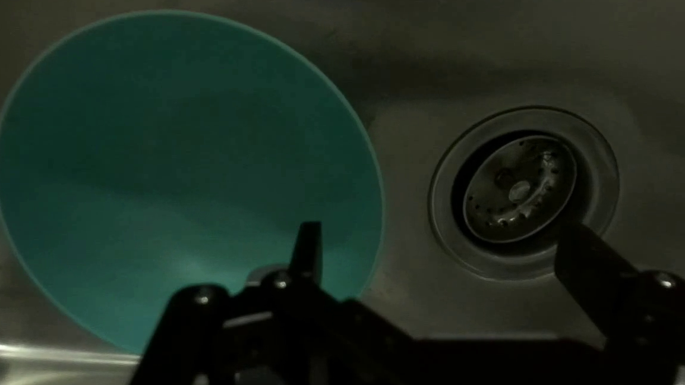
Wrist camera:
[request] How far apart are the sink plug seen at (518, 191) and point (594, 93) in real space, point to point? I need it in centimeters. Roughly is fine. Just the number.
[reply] 7
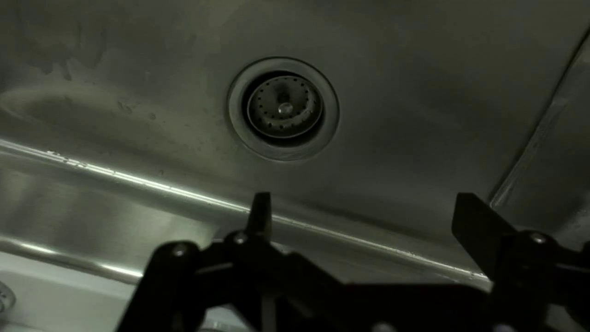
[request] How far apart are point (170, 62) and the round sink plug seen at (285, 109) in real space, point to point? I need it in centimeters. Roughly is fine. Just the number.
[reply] 12
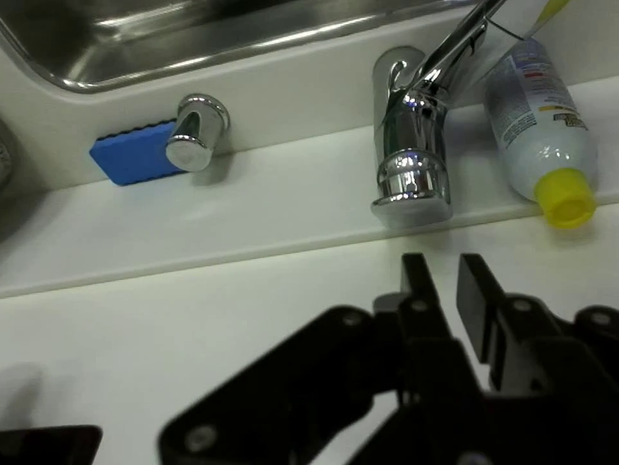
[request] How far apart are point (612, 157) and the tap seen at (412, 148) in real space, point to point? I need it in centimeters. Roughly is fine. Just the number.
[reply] 17
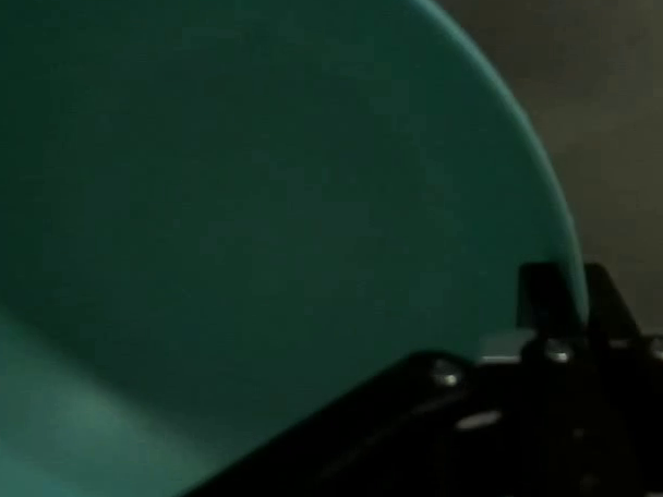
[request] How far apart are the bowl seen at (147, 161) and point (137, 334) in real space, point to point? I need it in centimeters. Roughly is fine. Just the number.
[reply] 5
